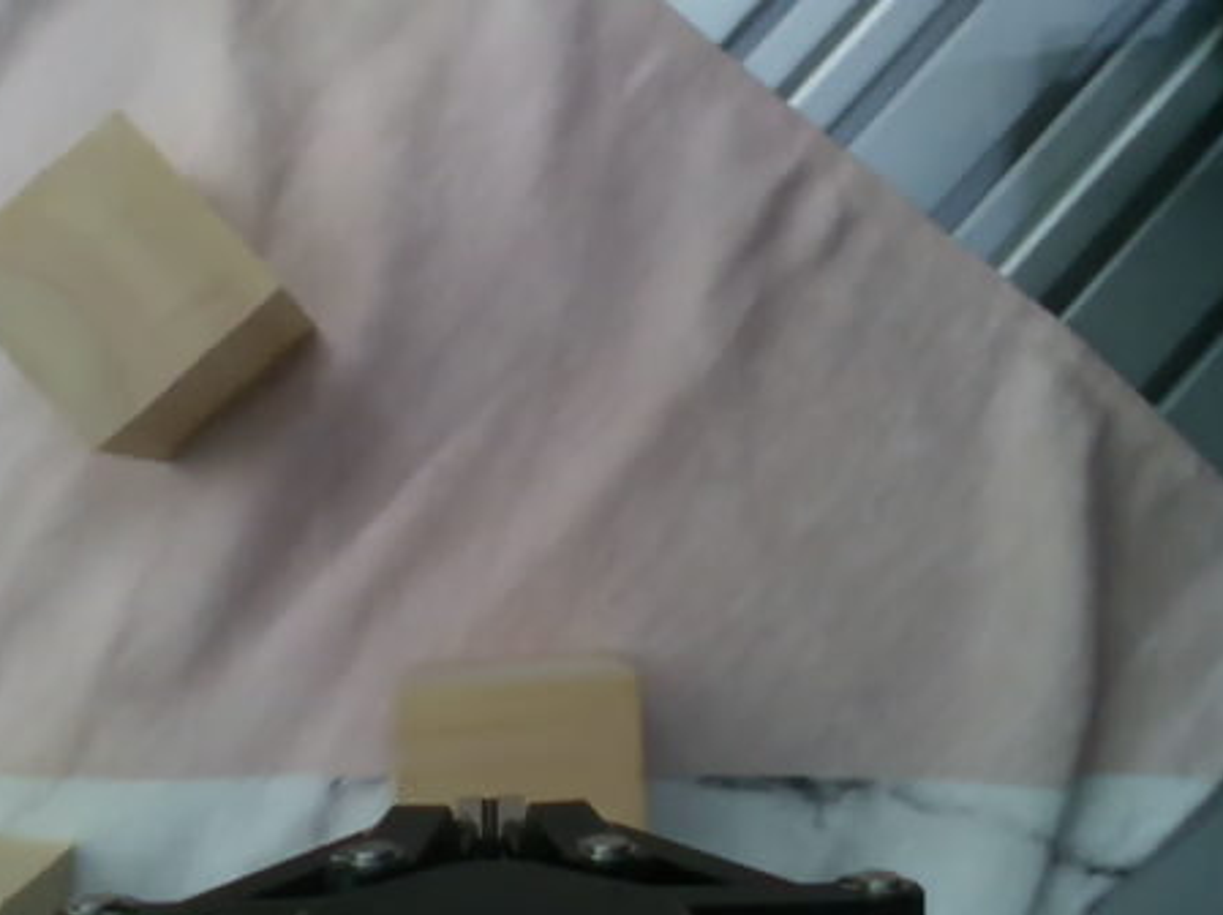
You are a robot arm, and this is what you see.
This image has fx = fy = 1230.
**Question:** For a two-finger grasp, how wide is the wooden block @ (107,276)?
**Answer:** 7 centimetres or so.

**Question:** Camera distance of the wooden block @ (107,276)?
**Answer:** Roughly 30 centimetres.

